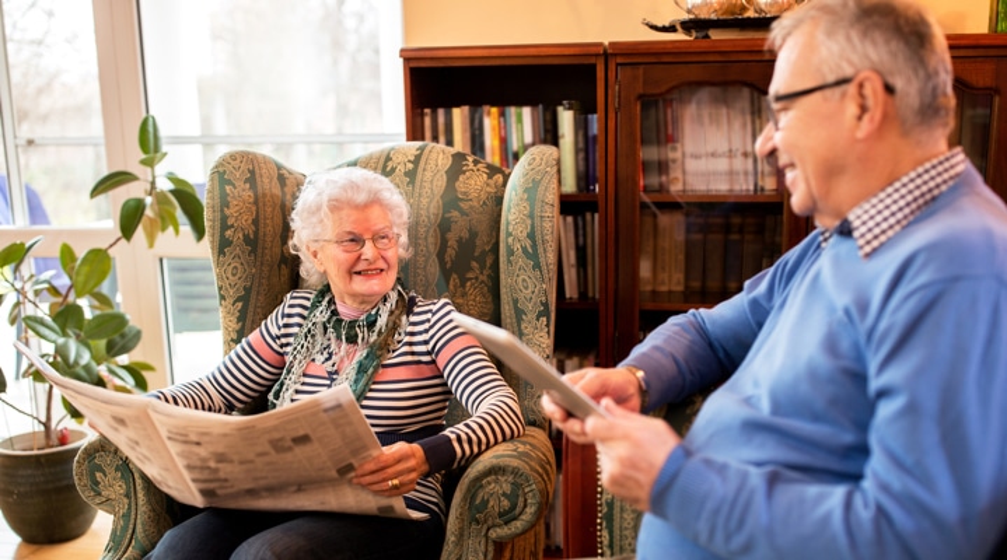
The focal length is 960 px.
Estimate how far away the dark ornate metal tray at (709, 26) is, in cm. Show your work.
Endpoints: (641, 21), (777, 18)
True size ~ 31.4 cm
Size in pixels = sqrt((777 - 641)**2 + (21 - 18)**2) = 136 px
Depth = focal length * true size / size in pixels = 960 * 31.4 / 136 = 221.6 cm
